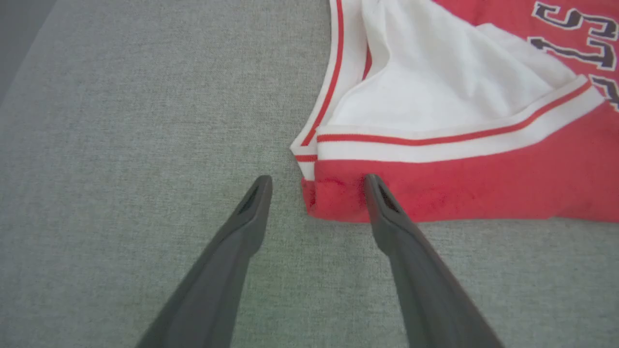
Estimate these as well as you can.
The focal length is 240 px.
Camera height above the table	5.0 in
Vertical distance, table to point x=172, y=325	2.8 in
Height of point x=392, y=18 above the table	0.7 in
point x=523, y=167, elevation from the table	0.0 in
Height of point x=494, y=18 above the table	0.0 in
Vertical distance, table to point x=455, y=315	2.6 in
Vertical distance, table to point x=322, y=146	0.7 in
